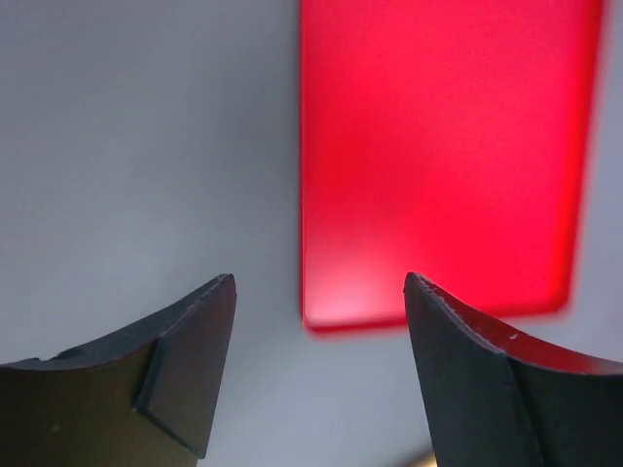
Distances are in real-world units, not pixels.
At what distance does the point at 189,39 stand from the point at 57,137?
0.088 m

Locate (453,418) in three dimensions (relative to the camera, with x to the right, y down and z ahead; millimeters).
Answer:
(34, 46, 94)

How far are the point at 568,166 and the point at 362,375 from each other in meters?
0.203

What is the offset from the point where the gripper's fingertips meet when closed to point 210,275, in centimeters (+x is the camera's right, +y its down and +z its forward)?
(-6.5, 0.6, 8.0)

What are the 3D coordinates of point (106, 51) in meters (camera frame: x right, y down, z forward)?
(-0.110, -0.096, 0.198)

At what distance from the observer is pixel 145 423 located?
7.4 centimetres

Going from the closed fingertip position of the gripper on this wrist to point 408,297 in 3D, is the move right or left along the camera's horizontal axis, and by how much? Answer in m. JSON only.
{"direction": "right", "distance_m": 0.033}

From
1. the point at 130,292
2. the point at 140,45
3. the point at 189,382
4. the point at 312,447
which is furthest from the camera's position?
the point at 312,447

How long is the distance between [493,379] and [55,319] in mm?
236

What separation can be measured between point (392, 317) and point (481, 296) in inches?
2.62

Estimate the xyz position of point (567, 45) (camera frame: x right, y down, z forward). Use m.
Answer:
(0.163, -0.123, 0.245)

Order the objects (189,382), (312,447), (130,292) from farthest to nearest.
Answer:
(312,447) > (130,292) > (189,382)

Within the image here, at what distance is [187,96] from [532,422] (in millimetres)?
212

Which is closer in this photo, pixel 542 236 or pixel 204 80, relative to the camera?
pixel 204 80

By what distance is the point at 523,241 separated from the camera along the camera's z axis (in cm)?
26.5

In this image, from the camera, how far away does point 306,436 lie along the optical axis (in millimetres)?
261

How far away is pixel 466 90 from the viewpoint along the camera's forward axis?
238 mm

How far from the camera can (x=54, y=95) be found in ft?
0.647

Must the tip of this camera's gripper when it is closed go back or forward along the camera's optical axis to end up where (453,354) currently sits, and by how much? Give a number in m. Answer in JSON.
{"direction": "back", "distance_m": 0.056}

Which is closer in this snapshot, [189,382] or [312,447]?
[189,382]

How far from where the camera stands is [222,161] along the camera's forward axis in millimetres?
219

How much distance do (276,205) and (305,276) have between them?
0.048 meters

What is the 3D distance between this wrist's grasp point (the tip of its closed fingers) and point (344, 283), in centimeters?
9.9

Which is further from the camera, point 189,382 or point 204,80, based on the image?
point 204,80

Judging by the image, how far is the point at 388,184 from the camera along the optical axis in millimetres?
240

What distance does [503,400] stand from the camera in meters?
0.067

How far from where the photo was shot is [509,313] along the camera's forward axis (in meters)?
0.274
